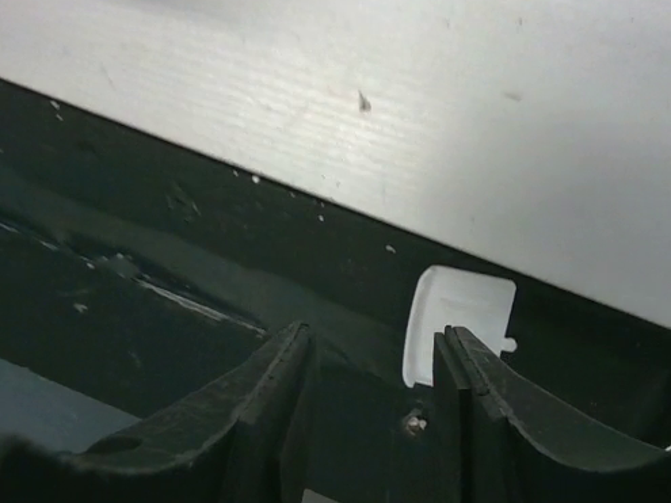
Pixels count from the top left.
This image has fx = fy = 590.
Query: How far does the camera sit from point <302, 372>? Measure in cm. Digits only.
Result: 13.1
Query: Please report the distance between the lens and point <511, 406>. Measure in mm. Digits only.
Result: 88
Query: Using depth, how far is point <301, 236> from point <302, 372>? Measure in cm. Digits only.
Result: 10.3
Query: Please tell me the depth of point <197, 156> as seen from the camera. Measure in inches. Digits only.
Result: 9.1
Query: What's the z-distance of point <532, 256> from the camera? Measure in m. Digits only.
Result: 0.204
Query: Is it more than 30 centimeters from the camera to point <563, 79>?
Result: No.
